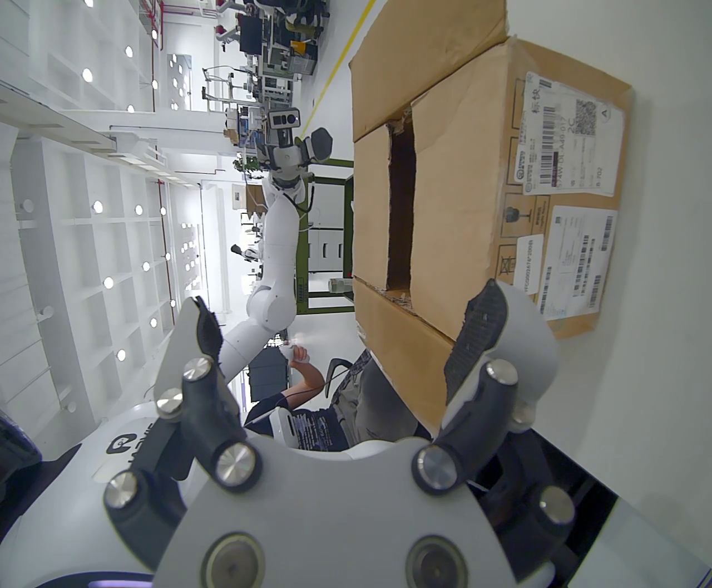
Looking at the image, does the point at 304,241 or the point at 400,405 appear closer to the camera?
the point at 400,405

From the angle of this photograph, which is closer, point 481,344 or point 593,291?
point 481,344

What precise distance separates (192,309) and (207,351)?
1.9 centimetres

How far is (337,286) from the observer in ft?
4.676

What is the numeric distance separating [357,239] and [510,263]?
0.296 m

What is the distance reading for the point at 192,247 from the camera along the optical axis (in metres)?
6.959

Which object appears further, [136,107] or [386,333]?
[136,107]

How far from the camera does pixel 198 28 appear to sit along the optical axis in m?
5.402

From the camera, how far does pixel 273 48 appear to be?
3495mm

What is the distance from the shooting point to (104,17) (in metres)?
4.120

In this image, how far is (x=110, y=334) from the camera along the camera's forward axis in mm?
4960

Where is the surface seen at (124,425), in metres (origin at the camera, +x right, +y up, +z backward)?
(-0.294, -0.187, -0.337)

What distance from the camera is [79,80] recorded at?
13.199 ft

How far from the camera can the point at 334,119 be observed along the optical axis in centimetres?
286.9

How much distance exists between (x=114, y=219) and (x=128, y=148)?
4.635 feet

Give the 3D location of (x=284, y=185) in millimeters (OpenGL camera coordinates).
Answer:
(-135, 218, -582)

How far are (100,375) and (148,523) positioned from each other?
6.511m
